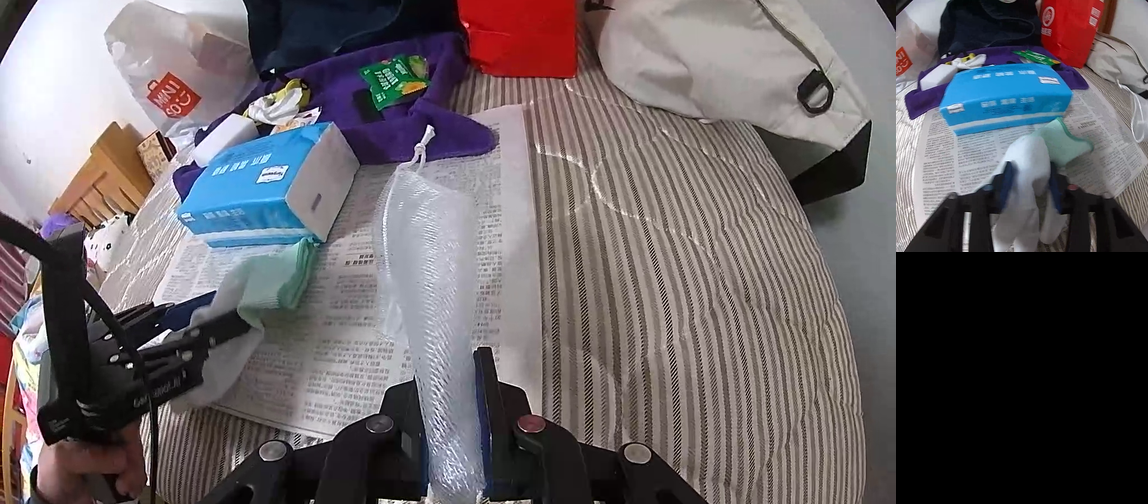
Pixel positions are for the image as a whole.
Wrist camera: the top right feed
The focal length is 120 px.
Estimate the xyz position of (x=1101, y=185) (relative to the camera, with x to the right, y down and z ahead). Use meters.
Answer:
(0.099, 0.074, 0.111)

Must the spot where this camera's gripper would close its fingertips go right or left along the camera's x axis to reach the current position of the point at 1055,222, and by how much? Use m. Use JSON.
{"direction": "right", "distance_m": 0.024}

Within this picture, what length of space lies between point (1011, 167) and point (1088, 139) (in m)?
0.12

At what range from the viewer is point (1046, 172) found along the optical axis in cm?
9.5

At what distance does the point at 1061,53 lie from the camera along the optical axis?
0.29 meters

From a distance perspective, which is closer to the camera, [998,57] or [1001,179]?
[1001,179]

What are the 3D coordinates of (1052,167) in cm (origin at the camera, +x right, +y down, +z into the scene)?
(2.8, 3.8, 10.2)

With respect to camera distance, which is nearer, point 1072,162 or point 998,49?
point 1072,162

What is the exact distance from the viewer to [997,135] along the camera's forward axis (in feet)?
0.52

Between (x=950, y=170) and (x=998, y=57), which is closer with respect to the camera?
(x=950, y=170)

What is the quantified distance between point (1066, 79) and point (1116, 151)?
167 millimetres

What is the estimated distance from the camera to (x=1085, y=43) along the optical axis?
0.26 metres

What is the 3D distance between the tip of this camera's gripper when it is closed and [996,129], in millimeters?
68

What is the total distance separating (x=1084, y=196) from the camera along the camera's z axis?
61 mm

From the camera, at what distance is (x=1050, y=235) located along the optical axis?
7.5 centimetres

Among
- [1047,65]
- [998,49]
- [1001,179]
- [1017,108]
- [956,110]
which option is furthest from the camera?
[998,49]

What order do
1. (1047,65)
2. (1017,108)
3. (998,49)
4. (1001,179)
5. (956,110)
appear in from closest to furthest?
(1001,179)
(956,110)
(1017,108)
(1047,65)
(998,49)

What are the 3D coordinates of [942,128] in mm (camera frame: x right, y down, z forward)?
(-129, 1, 160)

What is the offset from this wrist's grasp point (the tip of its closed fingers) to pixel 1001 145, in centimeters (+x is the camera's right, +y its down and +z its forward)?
(-3.5, -2.0, 2.2)

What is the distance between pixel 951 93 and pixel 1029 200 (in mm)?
141

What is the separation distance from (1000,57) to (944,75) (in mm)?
189

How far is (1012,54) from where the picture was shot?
323mm

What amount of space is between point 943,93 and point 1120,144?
0.33 meters

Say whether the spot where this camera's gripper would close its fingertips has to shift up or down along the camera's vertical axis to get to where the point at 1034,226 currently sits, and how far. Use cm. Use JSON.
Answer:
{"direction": "down", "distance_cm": 4.3}

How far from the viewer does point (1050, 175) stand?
9.6cm

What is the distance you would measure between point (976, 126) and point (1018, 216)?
0.11 metres

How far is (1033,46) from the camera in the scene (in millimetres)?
328
